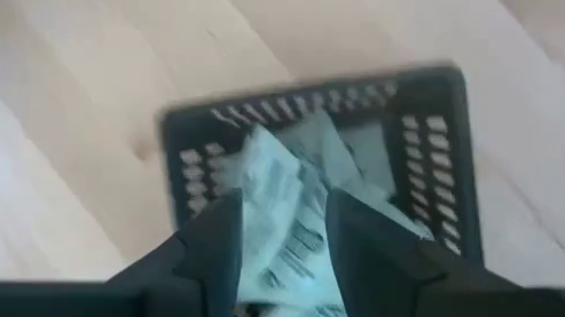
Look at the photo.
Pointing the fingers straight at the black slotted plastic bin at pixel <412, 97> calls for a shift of 5.6 cm to the right and 2.0 cm up.
